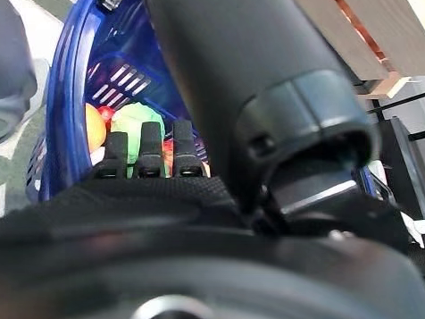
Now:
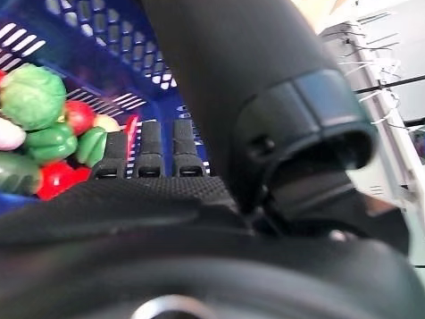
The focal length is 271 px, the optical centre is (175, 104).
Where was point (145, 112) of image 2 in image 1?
hidden
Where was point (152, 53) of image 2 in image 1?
hidden
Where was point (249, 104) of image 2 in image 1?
on the gripper
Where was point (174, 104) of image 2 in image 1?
hidden
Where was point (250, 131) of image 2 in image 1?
on the gripper
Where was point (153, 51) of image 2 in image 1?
hidden
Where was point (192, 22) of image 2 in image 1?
on the gripper
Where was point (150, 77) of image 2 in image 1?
hidden
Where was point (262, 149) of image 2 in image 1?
on the gripper
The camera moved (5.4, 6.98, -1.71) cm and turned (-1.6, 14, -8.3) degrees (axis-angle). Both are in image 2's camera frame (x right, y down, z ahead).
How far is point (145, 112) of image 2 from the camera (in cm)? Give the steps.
In image 1: hidden, so can't triangulate
Estimated depth ≈ 56.2 cm
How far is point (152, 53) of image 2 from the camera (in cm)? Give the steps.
In image 1: hidden, so can't triangulate
Estimated depth ≈ 44.6 cm
